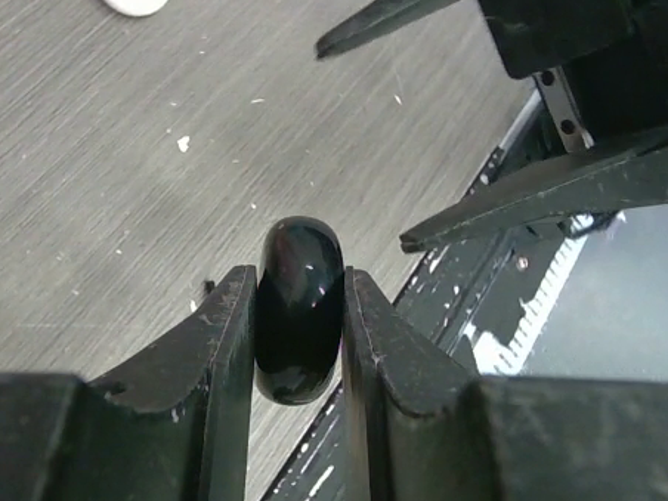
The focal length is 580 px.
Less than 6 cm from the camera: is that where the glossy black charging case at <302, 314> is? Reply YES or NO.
NO

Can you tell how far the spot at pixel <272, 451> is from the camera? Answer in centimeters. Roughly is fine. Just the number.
38

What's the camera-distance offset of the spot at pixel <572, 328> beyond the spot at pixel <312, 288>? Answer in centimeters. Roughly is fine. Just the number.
40

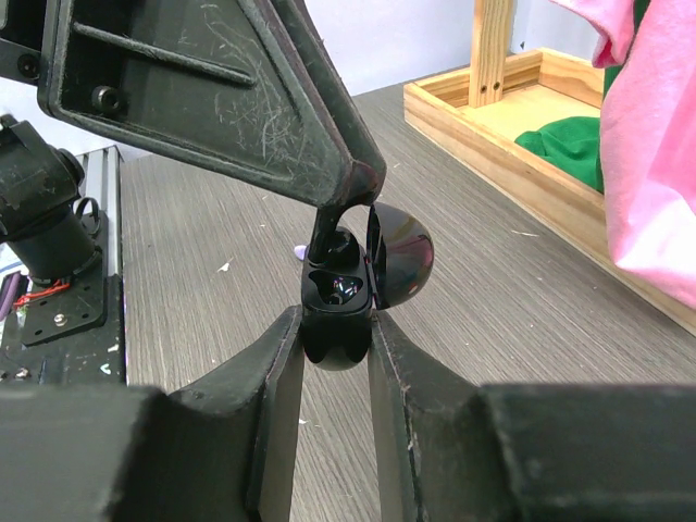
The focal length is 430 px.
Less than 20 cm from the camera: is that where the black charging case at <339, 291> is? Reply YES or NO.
YES

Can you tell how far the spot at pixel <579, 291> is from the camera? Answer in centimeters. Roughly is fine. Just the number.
34

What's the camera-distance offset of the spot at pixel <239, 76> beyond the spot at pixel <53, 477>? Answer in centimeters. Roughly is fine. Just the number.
7

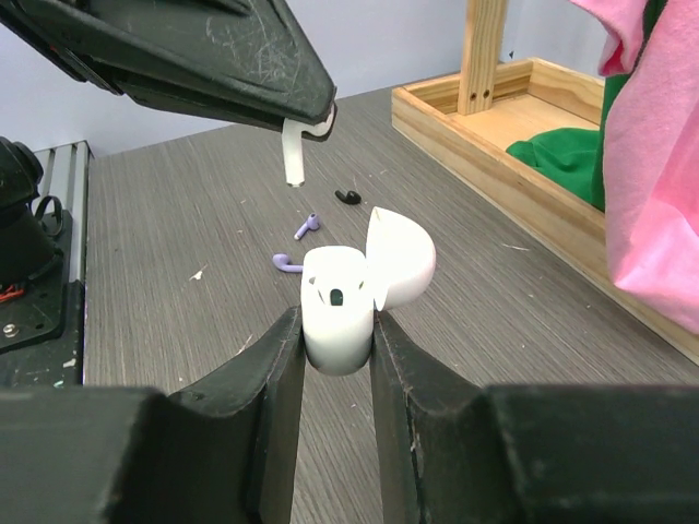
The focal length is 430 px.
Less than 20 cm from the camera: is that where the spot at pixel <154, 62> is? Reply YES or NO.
YES

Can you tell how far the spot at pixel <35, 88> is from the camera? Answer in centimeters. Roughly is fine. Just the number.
58

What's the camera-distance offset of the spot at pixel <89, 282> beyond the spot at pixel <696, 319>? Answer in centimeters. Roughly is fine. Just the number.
14

